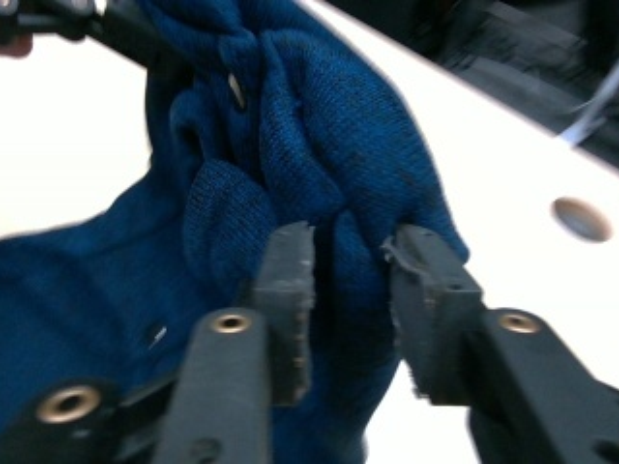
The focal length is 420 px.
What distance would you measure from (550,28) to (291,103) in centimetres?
231.6

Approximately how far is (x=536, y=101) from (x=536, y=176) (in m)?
1.62

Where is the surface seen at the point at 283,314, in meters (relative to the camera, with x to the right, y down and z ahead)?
(-0.005, 0.015, 0.076)

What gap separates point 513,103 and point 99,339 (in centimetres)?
184.5

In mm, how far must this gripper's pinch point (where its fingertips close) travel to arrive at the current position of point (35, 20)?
127

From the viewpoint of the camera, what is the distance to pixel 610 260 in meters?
0.31

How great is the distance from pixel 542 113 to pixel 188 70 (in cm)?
185.4

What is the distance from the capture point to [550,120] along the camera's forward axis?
1641mm

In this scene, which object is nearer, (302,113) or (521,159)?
(302,113)

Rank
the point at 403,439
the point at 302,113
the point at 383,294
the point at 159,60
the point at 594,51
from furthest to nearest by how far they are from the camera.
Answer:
the point at 594,51, the point at 403,439, the point at 159,60, the point at 302,113, the point at 383,294

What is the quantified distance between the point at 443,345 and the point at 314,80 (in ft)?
0.29

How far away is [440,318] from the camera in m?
0.07

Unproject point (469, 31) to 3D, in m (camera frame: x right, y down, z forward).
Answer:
(0.734, -0.920, 1.911)

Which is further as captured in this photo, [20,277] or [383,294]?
[20,277]

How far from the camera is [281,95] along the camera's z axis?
12.8 centimetres

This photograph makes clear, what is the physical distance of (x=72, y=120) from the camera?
344 mm

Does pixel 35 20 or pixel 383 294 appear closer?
pixel 383 294

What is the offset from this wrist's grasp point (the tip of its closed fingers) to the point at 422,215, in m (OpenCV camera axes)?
(0.018, -0.011, -0.006)

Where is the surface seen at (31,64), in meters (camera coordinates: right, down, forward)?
(-0.256, -0.154, 0.387)

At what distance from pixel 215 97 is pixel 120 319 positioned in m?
0.14

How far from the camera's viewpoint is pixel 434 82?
44.2 centimetres

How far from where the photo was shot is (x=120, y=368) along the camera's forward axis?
0.21 m

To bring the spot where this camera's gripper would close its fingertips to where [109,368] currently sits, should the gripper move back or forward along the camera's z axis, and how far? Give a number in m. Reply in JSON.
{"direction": "forward", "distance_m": 0.104}

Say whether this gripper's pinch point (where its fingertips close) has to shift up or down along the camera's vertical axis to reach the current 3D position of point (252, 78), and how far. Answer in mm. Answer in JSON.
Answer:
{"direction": "up", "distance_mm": 53}

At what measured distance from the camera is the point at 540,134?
407 millimetres

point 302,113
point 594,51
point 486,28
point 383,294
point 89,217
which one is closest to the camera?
point 383,294

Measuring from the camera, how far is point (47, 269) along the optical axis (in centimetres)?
24.2
